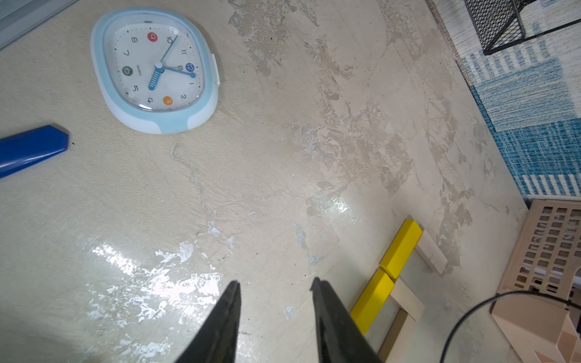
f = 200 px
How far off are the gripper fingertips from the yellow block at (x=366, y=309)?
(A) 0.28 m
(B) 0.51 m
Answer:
A
